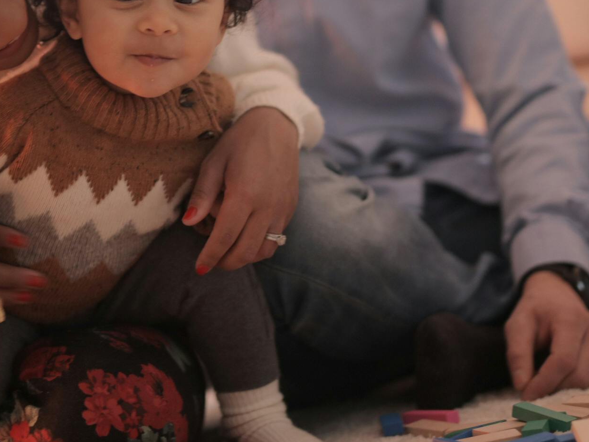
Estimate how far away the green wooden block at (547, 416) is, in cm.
90.4
